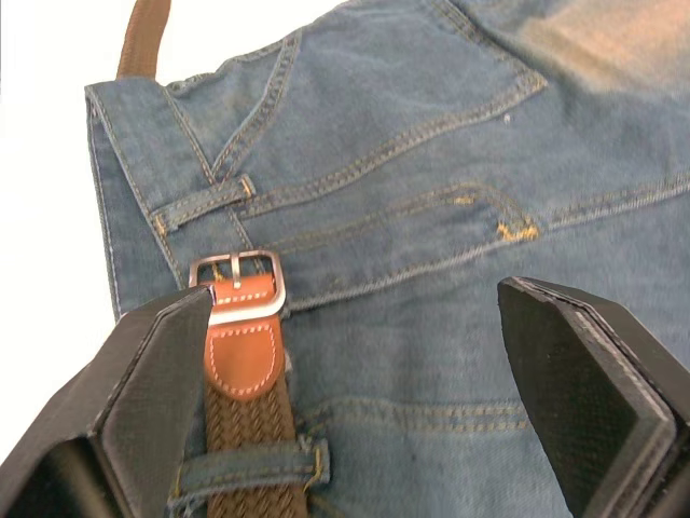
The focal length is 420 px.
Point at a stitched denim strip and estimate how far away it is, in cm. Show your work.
Pixel: (288, 463)
Opposite edges: (243, 448), (250, 486)
Apparent span = √((250 - 243)² + (486 - 448)²) = 39 px
Real span ≈ 1.1 cm
Depth = focal length · real span / apparent span = 420 · 1.1 / 39 = 11.8 cm
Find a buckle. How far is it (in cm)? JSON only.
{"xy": [270, 308], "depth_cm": 14.6}
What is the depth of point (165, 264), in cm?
17.0
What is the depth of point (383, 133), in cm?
20.1
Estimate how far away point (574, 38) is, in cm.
22.8
